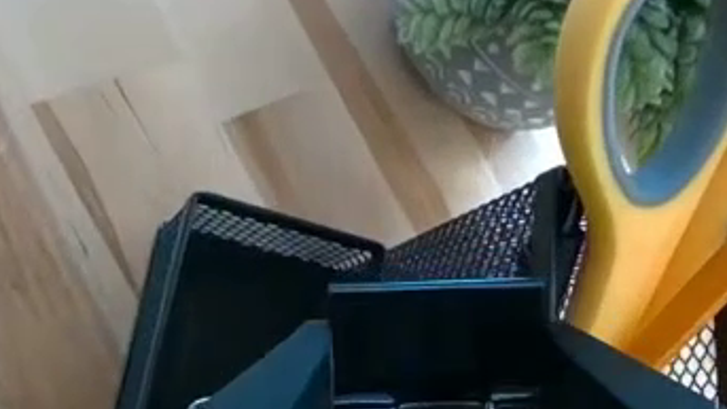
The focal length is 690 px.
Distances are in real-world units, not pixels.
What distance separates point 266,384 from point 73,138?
0.436ft

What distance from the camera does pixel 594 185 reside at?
0.375 feet

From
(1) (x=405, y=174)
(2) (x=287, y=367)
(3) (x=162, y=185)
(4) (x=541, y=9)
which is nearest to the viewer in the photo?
(2) (x=287, y=367)

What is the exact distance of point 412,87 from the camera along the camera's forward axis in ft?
0.83

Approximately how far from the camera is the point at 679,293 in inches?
5.06

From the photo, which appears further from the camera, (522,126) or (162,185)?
(522,126)

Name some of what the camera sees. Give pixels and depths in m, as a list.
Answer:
- organizer [244, 282]: 0.193 m
- yellow-handled scissors [706, 83]: 0.117 m
- black binder clip [435, 342]: 0.101 m

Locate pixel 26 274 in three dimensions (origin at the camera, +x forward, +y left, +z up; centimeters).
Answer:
(17.3, 8.4, -1.8)

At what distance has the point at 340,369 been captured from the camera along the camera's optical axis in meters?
0.10

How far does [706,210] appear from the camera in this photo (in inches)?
4.90

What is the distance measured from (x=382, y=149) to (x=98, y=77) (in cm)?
9.2

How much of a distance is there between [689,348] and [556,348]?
0.219ft

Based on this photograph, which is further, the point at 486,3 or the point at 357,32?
the point at 357,32

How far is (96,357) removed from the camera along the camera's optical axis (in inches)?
6.89

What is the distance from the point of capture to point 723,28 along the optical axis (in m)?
0.11

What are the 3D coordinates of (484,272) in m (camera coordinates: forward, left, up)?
(0.140, -0.025, -0.014)

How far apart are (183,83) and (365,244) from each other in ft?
0.25

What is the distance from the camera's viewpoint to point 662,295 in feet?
0.43
